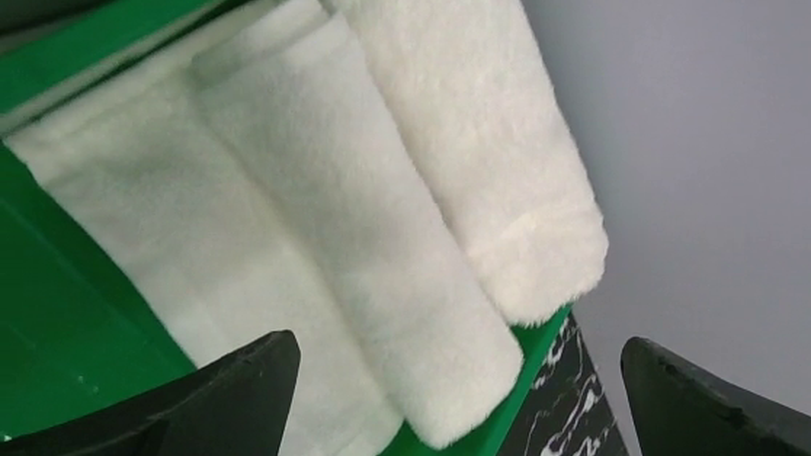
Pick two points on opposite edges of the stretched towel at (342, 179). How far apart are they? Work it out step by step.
Physical span ≈ 20.2 cm
Endpoints: (251, 29), (485, 415)
Apparent span = sqrt((485 - 251)^2 + (415 - 29)^2) = 451 px
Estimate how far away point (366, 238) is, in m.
0.238
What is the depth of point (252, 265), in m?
0.239
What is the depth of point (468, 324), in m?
0.276
